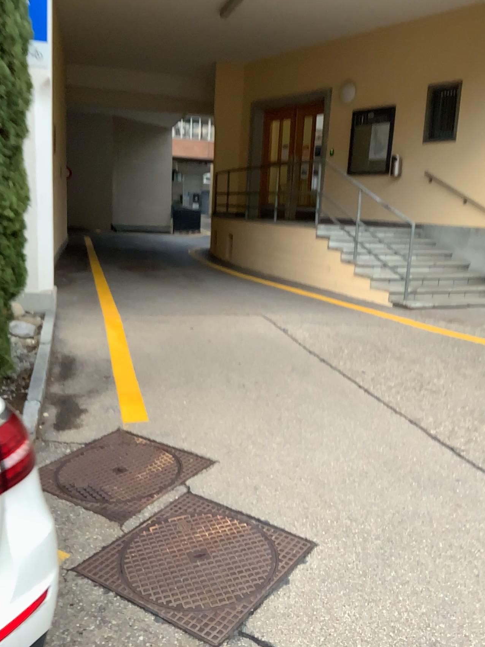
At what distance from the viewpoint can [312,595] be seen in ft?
7.32

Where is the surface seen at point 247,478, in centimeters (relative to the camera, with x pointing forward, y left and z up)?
(307, -2, -78)

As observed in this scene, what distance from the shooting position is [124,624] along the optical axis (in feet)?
6.84

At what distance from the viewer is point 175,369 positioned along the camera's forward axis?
15.1 ft

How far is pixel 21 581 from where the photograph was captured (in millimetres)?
1361

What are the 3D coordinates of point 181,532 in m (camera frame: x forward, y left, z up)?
(2.58, 0.26, -0.88)

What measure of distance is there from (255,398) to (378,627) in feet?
7.06

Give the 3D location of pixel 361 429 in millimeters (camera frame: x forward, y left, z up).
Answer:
(3726, -727, -651)

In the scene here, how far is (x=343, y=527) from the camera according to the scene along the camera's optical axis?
267 centimetres

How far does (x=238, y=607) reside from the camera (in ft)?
7.04

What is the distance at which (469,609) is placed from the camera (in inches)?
85.6

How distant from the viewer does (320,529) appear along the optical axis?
2.64m

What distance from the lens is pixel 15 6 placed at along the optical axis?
289cm

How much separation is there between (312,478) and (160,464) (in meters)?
0.78

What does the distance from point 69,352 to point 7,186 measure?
179 cm

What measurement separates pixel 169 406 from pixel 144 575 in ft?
5.47

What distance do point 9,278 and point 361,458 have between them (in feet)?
7.05

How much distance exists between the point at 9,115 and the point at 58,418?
1723mm
